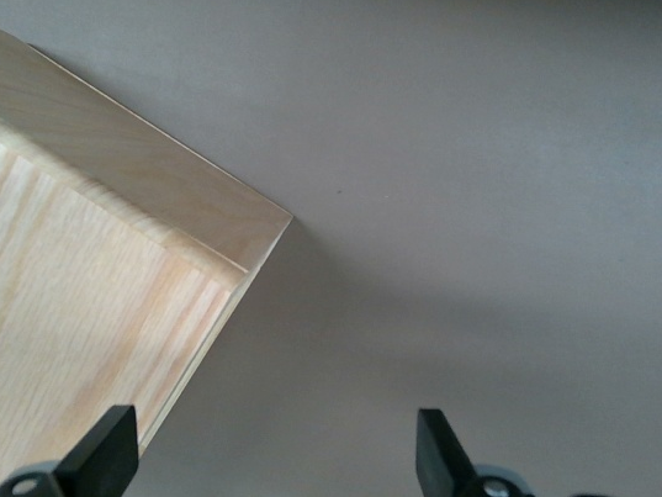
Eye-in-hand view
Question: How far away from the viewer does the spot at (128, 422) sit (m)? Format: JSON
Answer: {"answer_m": 0.127}

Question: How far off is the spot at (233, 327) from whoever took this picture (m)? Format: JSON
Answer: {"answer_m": 0.517}

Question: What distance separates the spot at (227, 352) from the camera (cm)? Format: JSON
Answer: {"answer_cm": 52.1}

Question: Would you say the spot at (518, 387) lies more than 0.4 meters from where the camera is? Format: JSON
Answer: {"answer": true}

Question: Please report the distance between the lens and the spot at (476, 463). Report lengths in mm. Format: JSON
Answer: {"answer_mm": 559}

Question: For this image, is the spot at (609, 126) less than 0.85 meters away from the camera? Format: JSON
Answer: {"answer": true}

